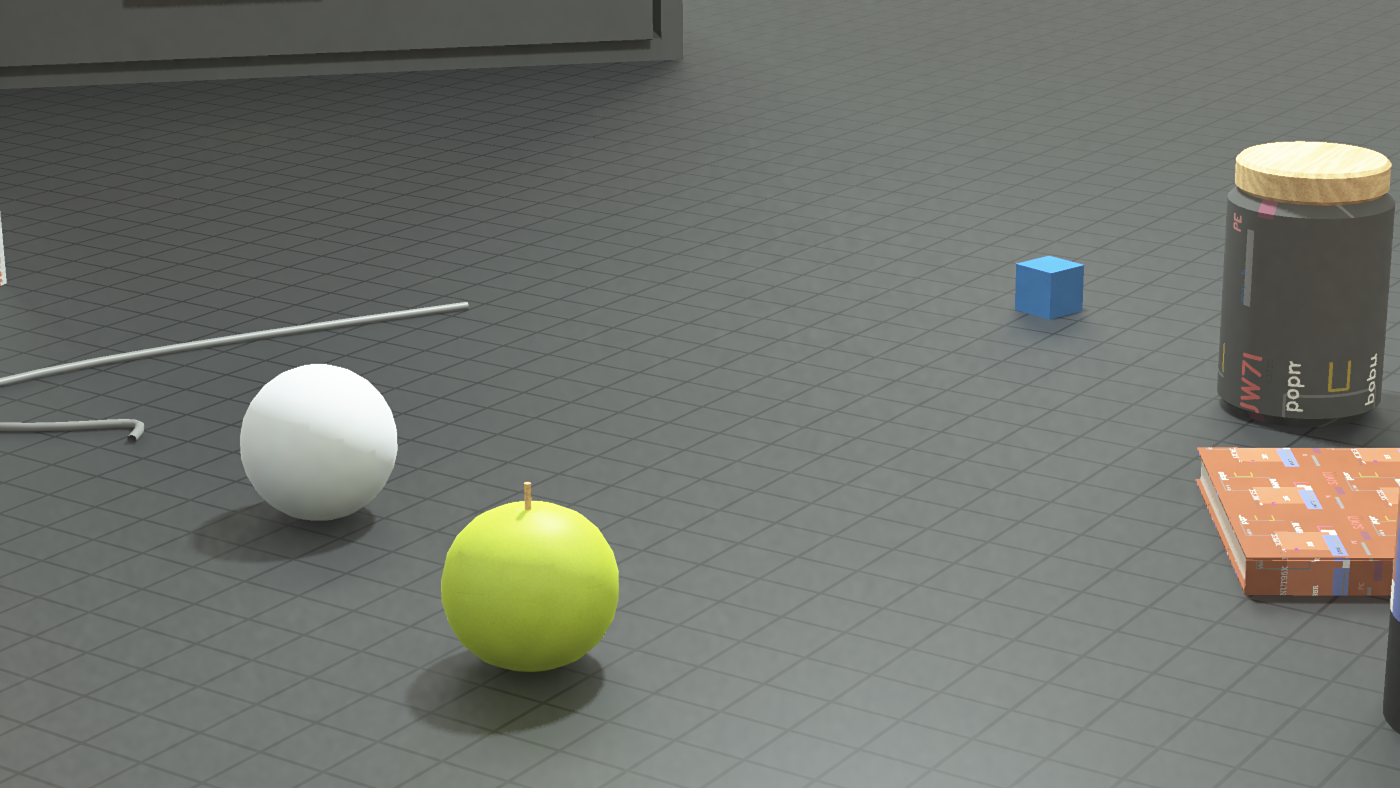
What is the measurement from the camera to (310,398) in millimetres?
1122

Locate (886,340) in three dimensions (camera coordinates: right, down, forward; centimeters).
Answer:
(9.7, -2.8, 140.4)

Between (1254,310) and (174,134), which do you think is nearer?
(1254,310)

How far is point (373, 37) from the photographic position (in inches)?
82.23

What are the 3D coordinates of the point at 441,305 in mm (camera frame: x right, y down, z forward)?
(-140, -48, 1458)

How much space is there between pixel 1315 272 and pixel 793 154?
636mm

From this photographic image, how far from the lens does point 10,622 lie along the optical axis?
1.05m

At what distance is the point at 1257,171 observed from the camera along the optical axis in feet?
4.07

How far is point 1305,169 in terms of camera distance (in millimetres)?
1234

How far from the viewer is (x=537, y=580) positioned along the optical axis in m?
0.97

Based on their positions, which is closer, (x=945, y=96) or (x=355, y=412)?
(x=355, y=412)

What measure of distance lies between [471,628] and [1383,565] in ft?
1.19

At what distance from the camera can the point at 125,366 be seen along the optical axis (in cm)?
137.0

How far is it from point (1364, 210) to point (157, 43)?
1111mm

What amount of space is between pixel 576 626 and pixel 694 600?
0.327 feet

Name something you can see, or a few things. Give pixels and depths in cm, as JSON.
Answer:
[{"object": "block", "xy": [1049, 287], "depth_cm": 143.4}]

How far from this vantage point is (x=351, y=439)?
44.13 inches

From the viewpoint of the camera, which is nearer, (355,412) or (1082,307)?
(355,412)
